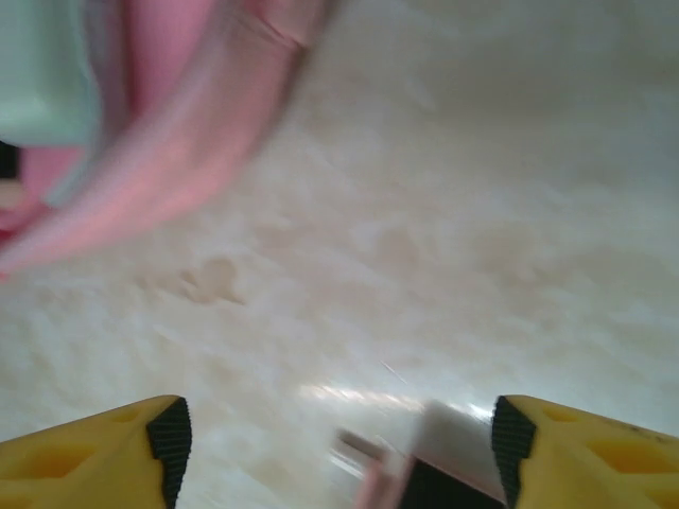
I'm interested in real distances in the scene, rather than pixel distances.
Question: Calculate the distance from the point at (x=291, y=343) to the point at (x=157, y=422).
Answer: 141 mm

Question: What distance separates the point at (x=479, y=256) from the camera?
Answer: It's 176 mm away.

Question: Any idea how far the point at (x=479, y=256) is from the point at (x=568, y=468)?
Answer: Best guess: 119 mm.

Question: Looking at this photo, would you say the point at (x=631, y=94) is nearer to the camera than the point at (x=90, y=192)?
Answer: yes

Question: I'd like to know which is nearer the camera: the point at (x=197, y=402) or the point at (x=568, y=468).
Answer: Going with the point at (x=568, y=468).

